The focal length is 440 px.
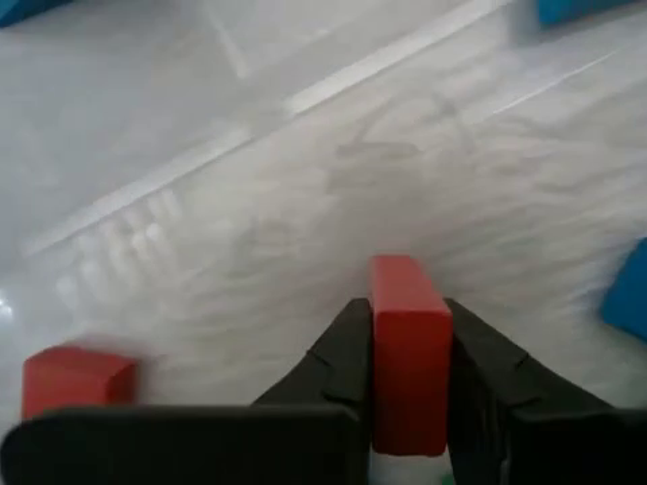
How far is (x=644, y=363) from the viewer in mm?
143

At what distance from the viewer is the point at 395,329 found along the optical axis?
78 millimetres

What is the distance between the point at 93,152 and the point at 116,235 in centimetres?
2.9

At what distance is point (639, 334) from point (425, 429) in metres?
0.092

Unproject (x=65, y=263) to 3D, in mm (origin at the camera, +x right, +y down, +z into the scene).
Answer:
(-91, 7, 158)

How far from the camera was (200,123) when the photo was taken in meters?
0.146

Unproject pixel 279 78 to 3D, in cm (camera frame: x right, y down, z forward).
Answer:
(-1.4, -5.3, 14.2)

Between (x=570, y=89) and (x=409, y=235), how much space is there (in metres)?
0.068

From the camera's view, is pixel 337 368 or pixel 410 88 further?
pixel 410 88

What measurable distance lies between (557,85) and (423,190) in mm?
53

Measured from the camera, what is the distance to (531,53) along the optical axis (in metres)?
0.133

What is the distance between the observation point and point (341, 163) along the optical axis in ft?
0.471

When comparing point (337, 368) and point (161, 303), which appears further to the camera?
point (161, 303)

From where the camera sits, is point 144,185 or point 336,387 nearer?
point 336,387

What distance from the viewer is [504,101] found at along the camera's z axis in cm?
13.5

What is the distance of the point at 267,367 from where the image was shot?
0.156 m

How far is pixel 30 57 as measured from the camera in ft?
0.488
